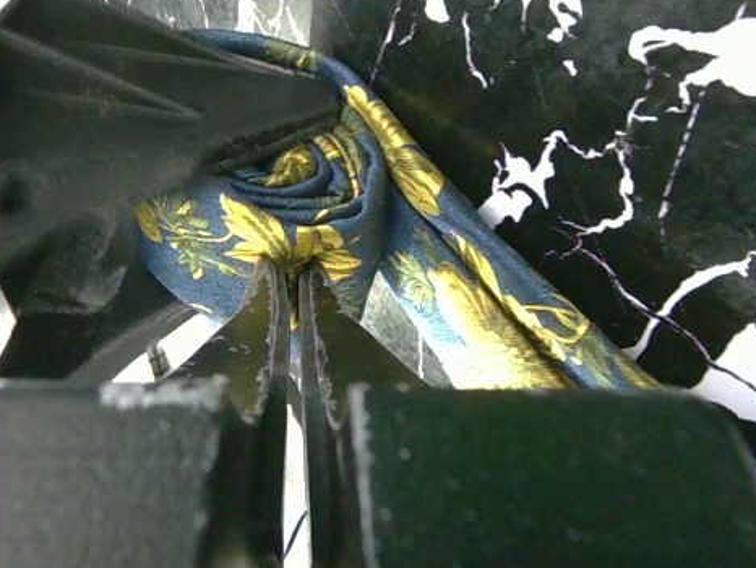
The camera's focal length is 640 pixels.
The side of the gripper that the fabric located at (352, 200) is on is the right.
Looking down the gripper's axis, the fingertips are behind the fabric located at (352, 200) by 0.007 metres.
